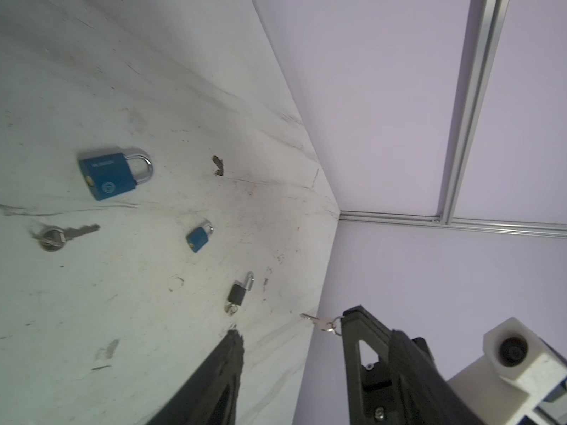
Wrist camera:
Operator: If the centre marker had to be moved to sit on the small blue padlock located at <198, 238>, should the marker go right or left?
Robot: left
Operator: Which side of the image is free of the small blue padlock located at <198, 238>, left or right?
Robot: right
